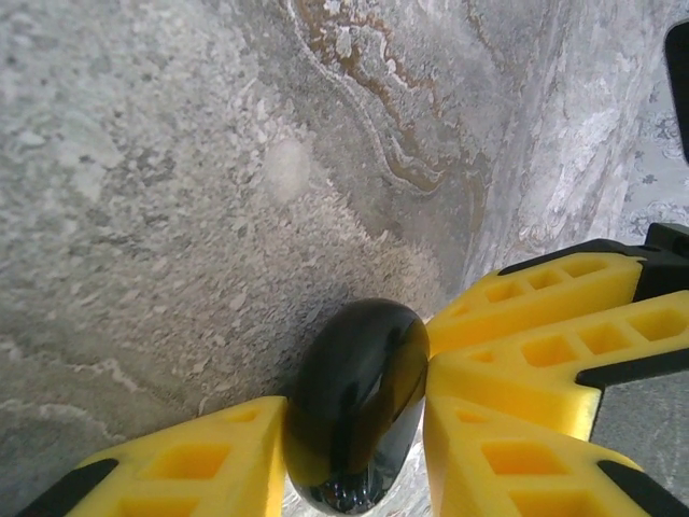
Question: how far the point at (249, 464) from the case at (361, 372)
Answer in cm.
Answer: 2.7 cm

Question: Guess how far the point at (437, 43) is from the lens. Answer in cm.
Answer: 11.1 cm

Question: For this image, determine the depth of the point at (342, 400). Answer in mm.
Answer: 78 mm

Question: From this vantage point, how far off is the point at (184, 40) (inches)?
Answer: 2.4 in

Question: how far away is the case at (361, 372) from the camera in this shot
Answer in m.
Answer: 0.081 m

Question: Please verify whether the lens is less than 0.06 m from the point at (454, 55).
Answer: nope

